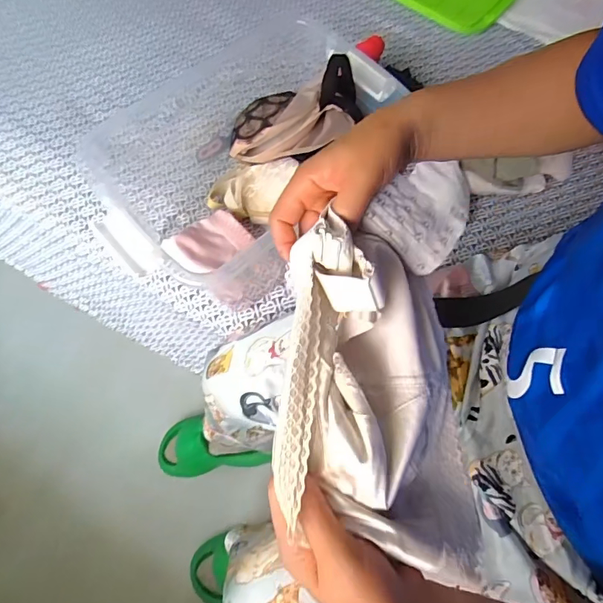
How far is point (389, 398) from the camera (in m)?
0.24
